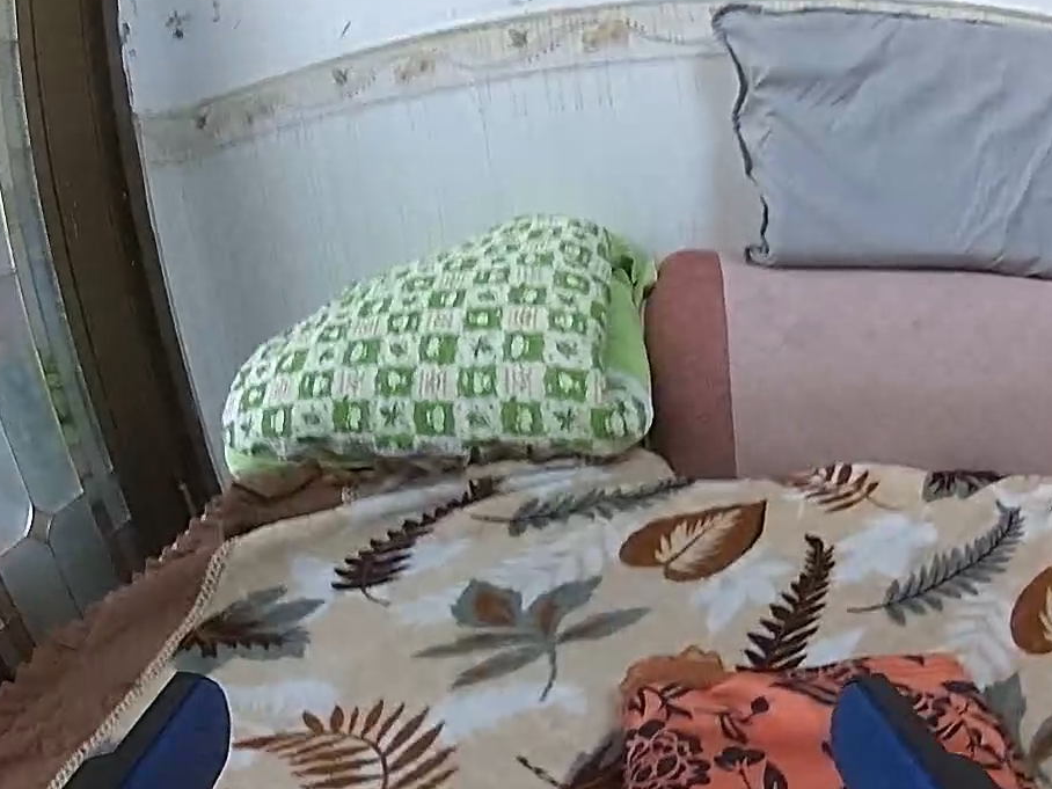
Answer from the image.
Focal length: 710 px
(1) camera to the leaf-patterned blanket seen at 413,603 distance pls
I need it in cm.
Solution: It's 59.6 cm away.
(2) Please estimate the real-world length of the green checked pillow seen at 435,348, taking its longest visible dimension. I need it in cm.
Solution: 49.6 cm, roughly.
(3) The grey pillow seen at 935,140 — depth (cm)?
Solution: Roughly 72.5 cm from the viewpoint.
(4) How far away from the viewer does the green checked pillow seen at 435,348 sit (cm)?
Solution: Roughly 76.9 cm from the viewpoint.
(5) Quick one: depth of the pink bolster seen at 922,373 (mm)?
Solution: The pink bolster seen at 922,373 sits about 711 mm away.
